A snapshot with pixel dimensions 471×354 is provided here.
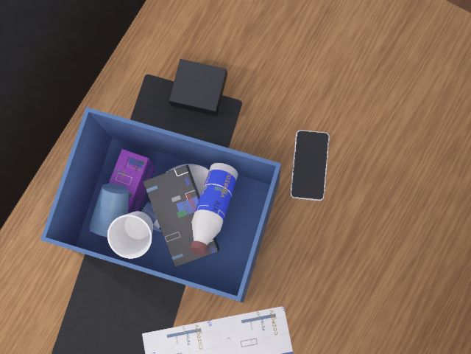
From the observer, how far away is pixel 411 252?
1.549 meters

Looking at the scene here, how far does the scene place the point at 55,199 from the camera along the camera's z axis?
4.508 feet

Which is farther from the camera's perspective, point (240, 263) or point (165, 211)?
point (240, 263)

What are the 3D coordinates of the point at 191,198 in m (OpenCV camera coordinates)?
(-0.082, 0.041, 1.404)

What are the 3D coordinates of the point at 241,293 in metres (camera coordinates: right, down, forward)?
(0.011, 0.207, 1.330)

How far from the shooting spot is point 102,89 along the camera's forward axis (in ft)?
5.372

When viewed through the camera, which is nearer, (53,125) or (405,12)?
(405,12)

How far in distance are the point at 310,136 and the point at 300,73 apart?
145 millimetres

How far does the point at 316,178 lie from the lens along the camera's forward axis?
1.576 metres

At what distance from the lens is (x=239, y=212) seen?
5.167ft

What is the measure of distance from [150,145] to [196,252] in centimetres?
30.9

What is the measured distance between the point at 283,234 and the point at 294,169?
0.460 ft

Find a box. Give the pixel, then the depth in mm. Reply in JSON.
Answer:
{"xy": [198, 87], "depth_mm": 1587}

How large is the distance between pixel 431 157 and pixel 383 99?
15.9 centimetres

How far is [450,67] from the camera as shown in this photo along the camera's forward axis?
5.298 ft

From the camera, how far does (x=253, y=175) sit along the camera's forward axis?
1.542 meters

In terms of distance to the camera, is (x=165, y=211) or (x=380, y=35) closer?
(x=165, y=211)

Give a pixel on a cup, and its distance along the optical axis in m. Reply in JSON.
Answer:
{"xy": [109, 207], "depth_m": 1.400}

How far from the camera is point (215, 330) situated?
1537mm
